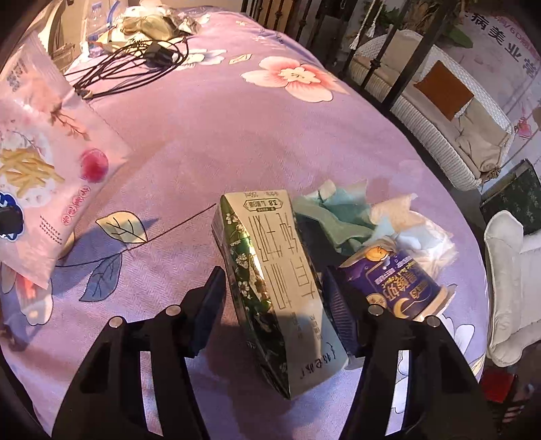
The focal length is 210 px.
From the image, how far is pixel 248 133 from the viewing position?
0.210 meters

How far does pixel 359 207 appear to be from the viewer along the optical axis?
0.146 meters

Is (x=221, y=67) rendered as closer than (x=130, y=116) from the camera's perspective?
No

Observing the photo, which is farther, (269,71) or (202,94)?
(269,71)

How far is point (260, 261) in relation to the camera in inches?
4.03

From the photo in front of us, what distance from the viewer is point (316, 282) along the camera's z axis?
108mm

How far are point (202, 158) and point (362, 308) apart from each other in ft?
0.596

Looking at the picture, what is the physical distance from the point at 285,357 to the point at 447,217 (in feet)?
0.818

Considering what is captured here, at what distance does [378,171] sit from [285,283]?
18.1 cm

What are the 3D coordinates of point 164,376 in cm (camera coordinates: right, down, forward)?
(-3.3, 4.8, 4.3)

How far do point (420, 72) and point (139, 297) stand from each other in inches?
70.63

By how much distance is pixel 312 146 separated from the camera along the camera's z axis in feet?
0.703

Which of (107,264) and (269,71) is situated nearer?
(107,264)

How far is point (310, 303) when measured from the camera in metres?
0.101

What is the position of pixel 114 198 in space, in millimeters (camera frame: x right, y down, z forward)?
(-149, -19, 151)

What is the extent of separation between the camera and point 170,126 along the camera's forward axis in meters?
0.200

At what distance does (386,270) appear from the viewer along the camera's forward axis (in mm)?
107

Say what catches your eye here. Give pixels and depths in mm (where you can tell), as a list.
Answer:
- green milk carton [266,230]: 110 mm
- tablecloth [236,135]: 207 mm
- white armchair [510,270]
- tipped purple cup [395,288]: 100 mm
- packet [37,169]
